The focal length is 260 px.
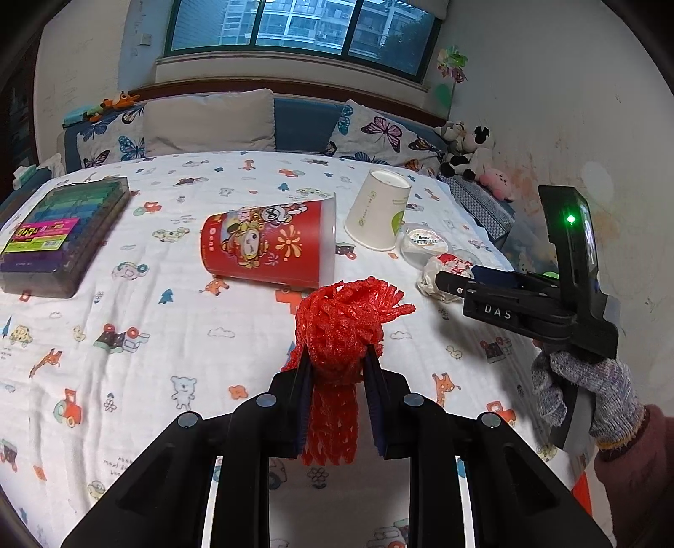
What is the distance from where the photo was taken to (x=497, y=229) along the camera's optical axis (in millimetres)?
955

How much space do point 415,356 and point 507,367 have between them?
12.1 centimetres

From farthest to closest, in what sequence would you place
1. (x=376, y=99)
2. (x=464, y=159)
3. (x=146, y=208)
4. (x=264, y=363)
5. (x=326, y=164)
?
1. (x=376, y=99)
2. (x=464, y=159)
3. (x=326, y=164)
4. (x=146, y=208)
5. (x=264, y=363)

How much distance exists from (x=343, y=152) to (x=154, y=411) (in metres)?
1.172

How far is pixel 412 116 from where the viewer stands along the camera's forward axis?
135.8 centimetres

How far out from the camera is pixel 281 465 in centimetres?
13.6

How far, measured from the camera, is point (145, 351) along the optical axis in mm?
163

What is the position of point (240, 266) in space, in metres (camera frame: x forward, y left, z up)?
(0.203, 0.079, 0.017)

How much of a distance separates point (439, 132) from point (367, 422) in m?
1.530

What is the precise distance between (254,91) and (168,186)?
33.43 inches

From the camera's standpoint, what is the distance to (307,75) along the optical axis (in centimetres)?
134.3

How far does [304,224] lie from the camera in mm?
191

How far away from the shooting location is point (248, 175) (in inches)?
15.25

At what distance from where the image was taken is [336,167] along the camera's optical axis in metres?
0.485

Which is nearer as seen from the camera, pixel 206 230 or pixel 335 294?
pixel 335 294

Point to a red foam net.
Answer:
(341, 324)

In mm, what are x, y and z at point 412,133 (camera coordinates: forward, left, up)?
(1109, -385, 774)

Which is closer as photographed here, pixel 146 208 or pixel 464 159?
pixel 146 208
